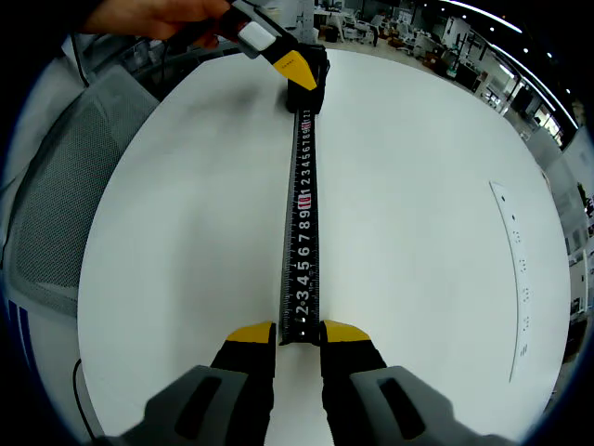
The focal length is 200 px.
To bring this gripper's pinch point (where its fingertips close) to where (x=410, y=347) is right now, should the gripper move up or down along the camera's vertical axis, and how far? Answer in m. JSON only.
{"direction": "down", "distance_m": 0.032}

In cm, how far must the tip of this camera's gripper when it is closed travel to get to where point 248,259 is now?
6.1

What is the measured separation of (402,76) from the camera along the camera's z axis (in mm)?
304

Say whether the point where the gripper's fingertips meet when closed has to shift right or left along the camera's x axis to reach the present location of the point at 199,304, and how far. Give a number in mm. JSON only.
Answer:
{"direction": "left", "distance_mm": 83}

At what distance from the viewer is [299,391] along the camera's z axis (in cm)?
10.4

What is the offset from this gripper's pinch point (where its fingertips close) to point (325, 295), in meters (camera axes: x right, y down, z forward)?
(0.013, -0.014, 0.008)

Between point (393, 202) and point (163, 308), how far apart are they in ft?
0.731

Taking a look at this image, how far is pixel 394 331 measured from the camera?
122 millimetres

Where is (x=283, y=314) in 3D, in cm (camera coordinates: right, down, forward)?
(-1.1, 5.5, 11.6)

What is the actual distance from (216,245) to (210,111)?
205 mm

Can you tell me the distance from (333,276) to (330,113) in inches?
7.64

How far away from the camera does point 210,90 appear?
25.5 centimetres

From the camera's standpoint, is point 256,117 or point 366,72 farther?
point 366,72

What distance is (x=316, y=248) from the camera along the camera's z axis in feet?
0.438

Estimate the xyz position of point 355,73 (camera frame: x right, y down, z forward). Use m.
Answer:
(0.105, -0.297, 0.281)

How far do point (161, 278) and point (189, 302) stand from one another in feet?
0.123

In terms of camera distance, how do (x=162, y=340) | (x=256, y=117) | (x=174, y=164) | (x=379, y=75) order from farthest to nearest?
(x=379, y=75) → (x=256, y=117) → (x=174, y=164) → (x=162, y=340)

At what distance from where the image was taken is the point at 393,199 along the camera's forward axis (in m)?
0.165

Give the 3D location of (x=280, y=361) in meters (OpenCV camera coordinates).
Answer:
(-0.015, 0.093, 0.114)

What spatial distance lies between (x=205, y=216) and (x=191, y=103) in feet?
0.771

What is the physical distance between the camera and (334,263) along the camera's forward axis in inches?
5.62

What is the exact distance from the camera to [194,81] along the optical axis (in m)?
0.287

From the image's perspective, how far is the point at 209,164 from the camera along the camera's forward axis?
0.589 feet

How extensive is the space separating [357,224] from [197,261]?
0.439 ft

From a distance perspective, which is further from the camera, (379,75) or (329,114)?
(379,75)

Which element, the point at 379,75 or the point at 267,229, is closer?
the point at 267,229

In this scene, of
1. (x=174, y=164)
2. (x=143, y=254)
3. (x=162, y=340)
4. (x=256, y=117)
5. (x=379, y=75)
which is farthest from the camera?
(x=379, y=75)
